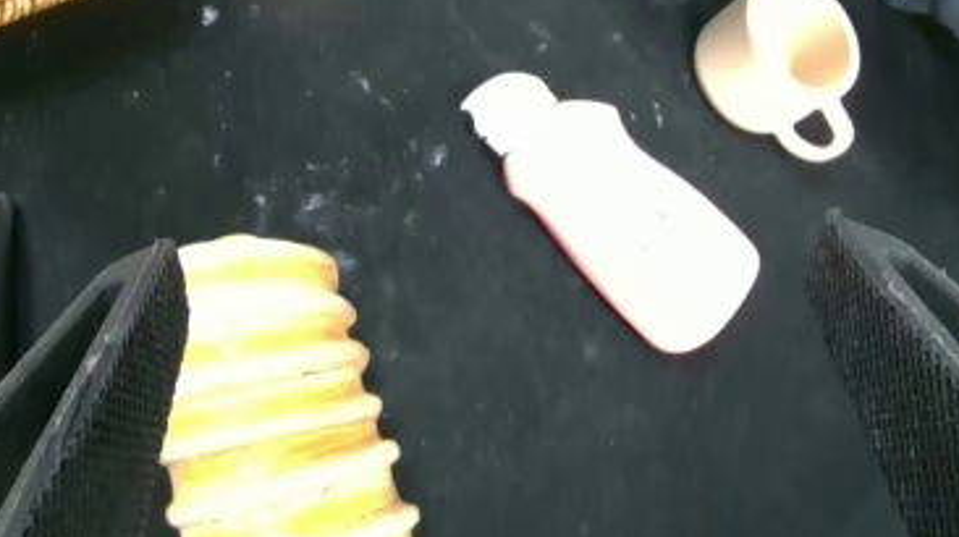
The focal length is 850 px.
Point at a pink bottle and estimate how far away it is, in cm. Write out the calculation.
Position in the image: (669, 260)
Edges: (490, 82), (727, 320)
Apparent span = √((727 − 490)² + (320 − 82)²) = 336 px
Real span ≈ 11.6 cm
Distance from the camera = focal length × real span ÷ apparent span = 850 × 11.6 ÷ 336 = 29.3 cm
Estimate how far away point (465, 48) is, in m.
0.317
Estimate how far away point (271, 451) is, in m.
0.217
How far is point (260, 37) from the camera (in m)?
0.289
